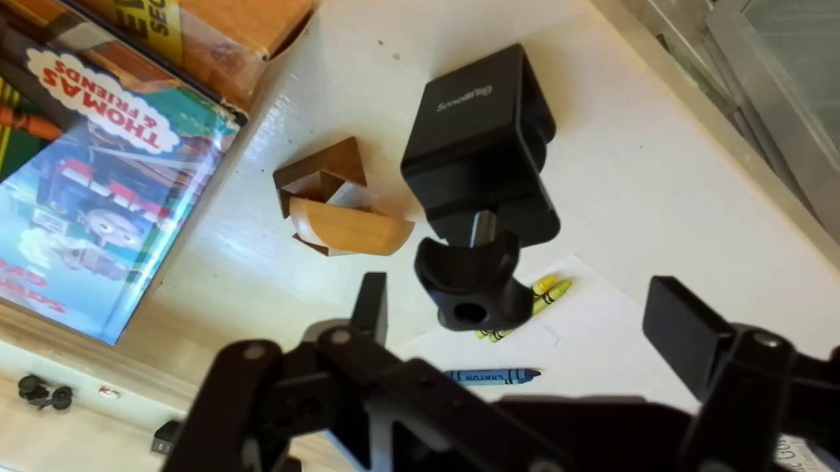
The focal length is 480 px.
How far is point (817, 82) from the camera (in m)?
0.818
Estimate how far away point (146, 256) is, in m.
0.261
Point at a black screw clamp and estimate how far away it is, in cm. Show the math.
Pixel: (482, 133)
Edge pixels: (412, 191), (542, 185)
Apparent size = √((542 - 412)² + (191 - 185)²) = 130 px
Physical size ≈ 4.8 cm
Distance from the camera = focal length × physical size / apparent size = 480 × 4.8 / 130 = 17.7 cm
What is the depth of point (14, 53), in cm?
17.9
